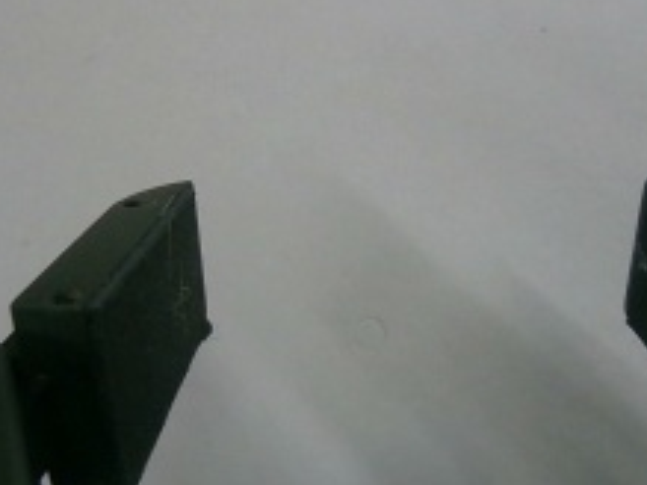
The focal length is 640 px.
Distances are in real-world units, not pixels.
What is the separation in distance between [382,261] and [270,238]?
0.03 metres

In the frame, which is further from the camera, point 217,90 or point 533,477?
point 217,90

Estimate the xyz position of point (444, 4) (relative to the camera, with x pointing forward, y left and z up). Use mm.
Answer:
(170, -33, 64)

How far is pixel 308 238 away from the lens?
5.79 inches

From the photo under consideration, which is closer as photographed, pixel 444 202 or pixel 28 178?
pixel 444 202

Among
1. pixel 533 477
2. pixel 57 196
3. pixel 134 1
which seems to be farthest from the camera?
pixel 134 1

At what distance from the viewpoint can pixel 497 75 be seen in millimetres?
155

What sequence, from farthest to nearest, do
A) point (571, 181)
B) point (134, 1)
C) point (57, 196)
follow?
point (134, 1) > point (57, 196) > point (571, 181)

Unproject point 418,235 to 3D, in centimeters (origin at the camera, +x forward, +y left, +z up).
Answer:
(14.0, -2.1, 0.2)

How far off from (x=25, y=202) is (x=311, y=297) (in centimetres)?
8.5

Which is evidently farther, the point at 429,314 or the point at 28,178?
the point at 28,178

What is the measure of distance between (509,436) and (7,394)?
85 millimetres

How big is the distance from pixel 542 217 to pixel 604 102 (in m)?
0.03

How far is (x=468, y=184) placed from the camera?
14.3 cm

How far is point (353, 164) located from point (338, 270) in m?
0.03

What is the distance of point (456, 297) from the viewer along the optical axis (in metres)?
0.13

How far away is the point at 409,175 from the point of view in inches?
5.81

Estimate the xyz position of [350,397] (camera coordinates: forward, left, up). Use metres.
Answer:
(0.127, -0.006, -0.031)

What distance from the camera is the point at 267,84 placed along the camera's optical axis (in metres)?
0.17

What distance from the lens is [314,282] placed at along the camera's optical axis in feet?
0.46

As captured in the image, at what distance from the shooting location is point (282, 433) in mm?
128

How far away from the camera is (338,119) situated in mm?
161

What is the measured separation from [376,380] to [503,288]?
0.03 meters
